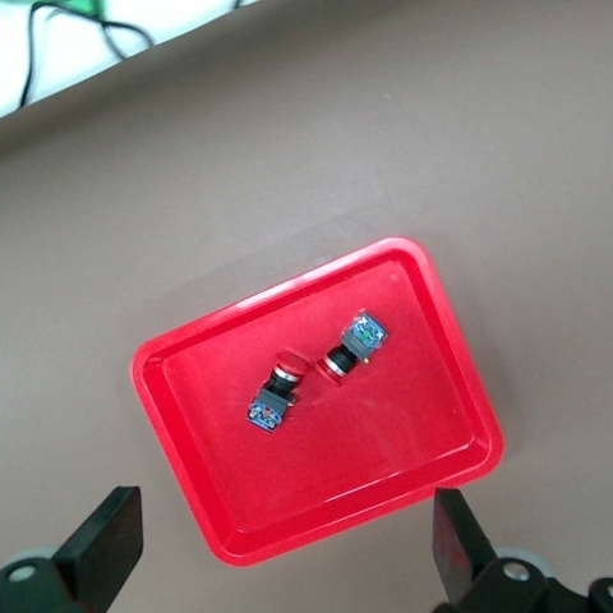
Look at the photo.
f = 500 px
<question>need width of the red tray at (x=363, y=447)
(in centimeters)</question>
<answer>I'd say 32.7 centimeters.</answer>
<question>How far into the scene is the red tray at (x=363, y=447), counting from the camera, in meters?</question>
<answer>I'd say 0.533 meters.</answer>
